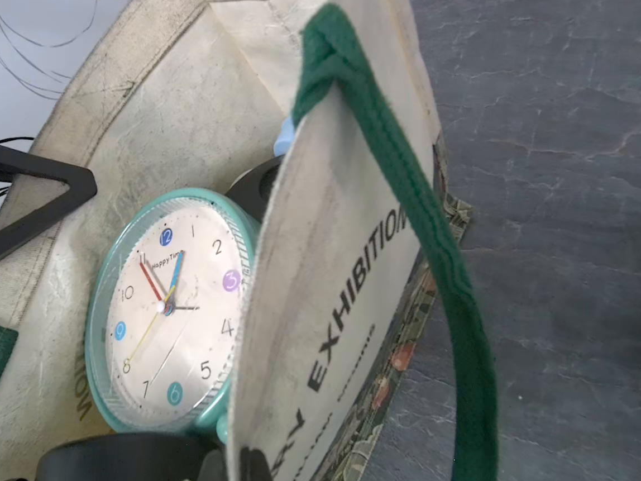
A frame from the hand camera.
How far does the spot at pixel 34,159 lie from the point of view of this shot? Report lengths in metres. I'd estimate 0.175 m.
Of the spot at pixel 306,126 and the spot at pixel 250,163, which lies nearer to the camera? Going with the spot at pixel 306,126.
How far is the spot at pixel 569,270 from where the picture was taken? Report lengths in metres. Depth: 0.296 m.
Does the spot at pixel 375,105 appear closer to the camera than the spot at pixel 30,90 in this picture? yes
